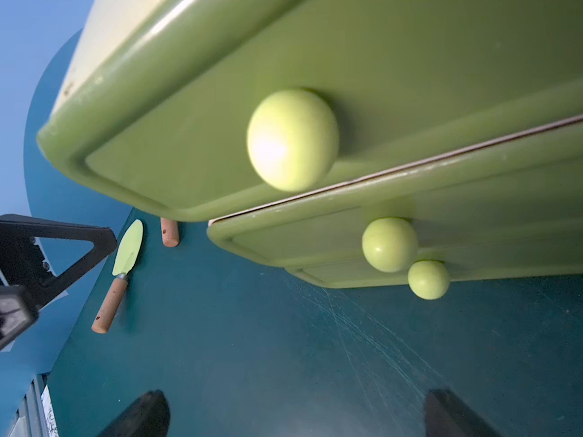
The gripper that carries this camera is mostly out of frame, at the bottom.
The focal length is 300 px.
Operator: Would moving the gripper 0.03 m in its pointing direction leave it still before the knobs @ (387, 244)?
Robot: yes
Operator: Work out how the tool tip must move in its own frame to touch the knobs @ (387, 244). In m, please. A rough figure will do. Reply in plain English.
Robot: It's 0.04 m to the right, 0.03 m up and 0.05 m forward in the gripper's frame.
